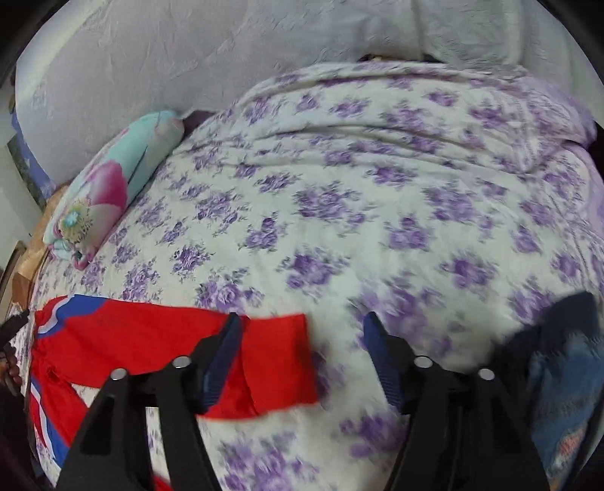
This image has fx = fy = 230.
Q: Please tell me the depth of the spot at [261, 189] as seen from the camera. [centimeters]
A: 30.8 cm
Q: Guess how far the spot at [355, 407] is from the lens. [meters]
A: 0.139 m
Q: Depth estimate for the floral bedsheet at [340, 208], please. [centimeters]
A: 25.3 cm
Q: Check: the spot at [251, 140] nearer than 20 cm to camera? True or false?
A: false
